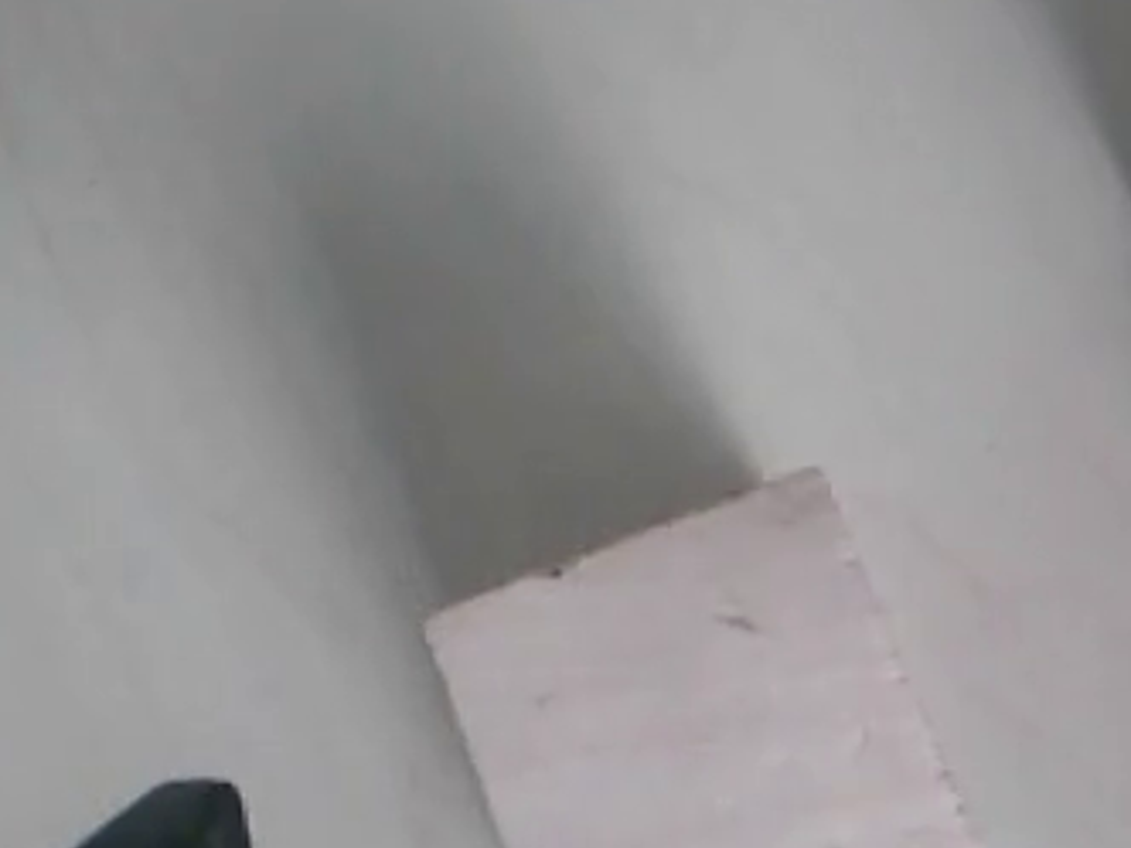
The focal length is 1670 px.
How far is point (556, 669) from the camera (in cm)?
15.5
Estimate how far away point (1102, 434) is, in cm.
20.3
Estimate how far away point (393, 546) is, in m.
0.20
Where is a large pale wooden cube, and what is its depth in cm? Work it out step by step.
Pixel: (703, 750)
Endpoints: (498, 819), (899, 665)
Size in pixels = sqrt((899 - 498)^2 + (819 - 665)^2) = 430 px
Physical size ≈ 3.9 cm
Depth = focal length * physical size / size in pixels = 1670 * 3.9 / 430 = 15.1 cm
